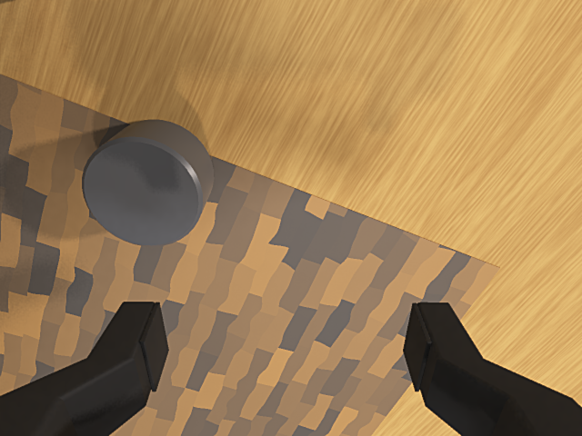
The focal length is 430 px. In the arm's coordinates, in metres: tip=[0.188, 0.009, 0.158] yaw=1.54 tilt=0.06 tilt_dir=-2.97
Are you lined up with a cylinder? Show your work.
Cylinder: at (148, 183)
Going straight down, the gripper lands at: (289, 205)
Gap right in the picture ≈ -0.051 m
Gap up in the picture ≈ 0.021 m
Picture right, in the arm's axes = (cos(yaw), sin(yaw)) = (cos(1.54), sin(1.54)) = (0.031, 1.000)
Picture up, in the arm's axes = (-sin(yaw), cos(yaw)) = (-1.000, 0.031)
Move = gap right × picture right + gap up × picture up = -0.051 × (0.031, 1.000) + 0.021 × (-1.000, 0.031) = (-0.023, -0.050) m
New position = tip + move = (0.188, 0.009) + (-0.023, -0.050) = (0.165, -0.041) m
Length of the move = √((-0.023)² + (-0.050)²) = 0.055 m
Lined up (within 0.02 m)? 0.055 ≥ 0.02, so no
